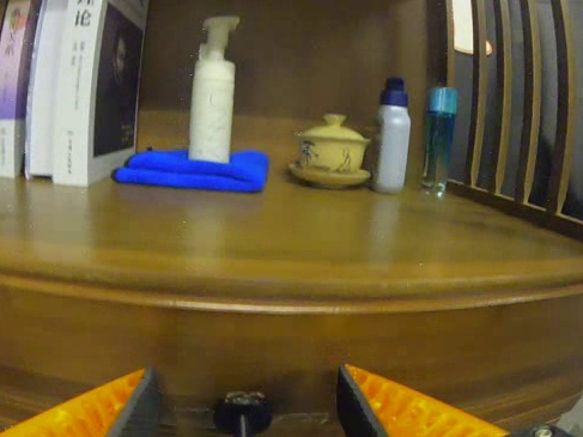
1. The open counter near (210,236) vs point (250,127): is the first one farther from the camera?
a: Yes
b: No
b
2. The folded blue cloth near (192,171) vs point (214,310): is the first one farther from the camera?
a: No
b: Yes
b
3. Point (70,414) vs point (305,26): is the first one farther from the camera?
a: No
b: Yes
a
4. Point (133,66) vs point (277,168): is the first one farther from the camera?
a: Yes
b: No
b
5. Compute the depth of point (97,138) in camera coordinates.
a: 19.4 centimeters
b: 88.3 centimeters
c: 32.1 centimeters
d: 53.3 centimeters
c
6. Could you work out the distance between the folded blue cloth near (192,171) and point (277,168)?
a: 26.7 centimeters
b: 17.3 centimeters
b
